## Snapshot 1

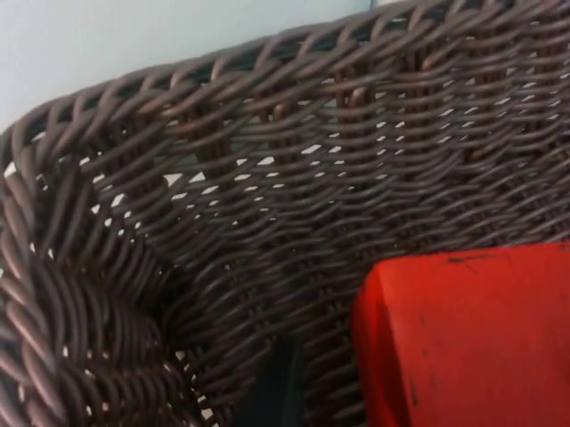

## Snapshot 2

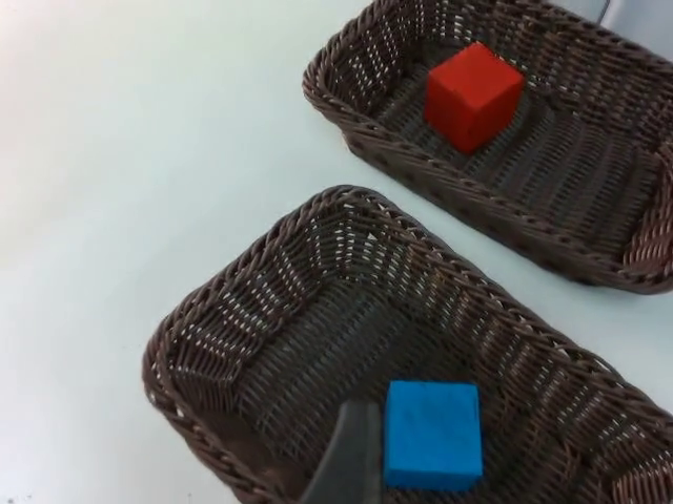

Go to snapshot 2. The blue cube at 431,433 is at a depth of 34.5 cm.
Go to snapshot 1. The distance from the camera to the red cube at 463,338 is 11.8 cm.
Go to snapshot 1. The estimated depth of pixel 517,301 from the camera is 12.2 cm.
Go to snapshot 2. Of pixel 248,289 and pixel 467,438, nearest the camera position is pixel 467,438.
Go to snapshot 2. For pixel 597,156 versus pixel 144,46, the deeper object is pixel 144,46.
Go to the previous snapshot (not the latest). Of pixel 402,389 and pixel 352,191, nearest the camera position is pixel 402,389.
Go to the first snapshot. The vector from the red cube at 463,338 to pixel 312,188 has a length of 7.6 cm.
